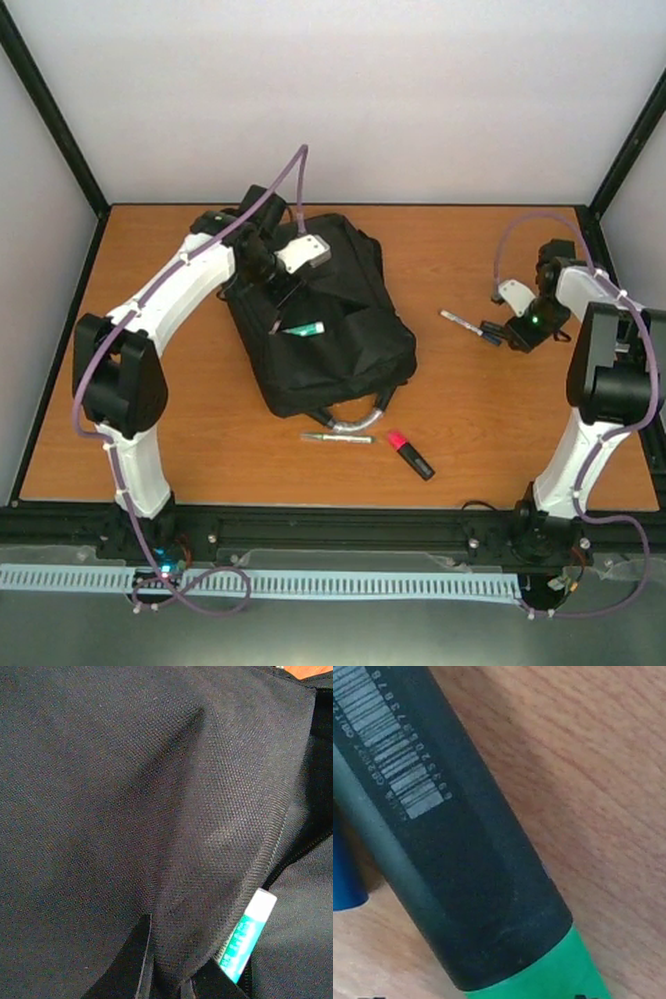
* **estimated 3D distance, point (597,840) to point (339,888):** 5.4 cm
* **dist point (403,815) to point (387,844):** 0.6 cm
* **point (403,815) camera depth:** 8.3 cm
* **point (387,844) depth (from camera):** 8.4 cm
